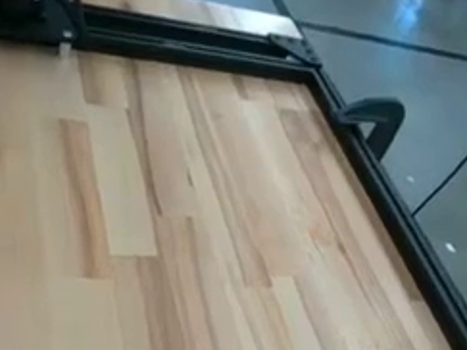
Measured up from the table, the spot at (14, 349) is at 0 inches.
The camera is 15 inches above the table.
